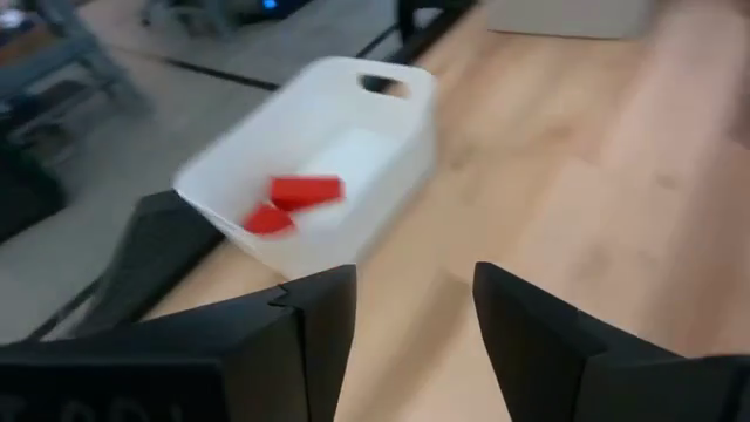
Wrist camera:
How far is the fingertip position from the white bin at (324, 107) (inches)? roughly 12.5 inches
Determine the axial distance between the fingertips and the red block at (300, 192). Use inches. roughly 9.2 inches
lateral delta fingertips to the red block at (300, 192)
Use inches. left: 3.2 inches
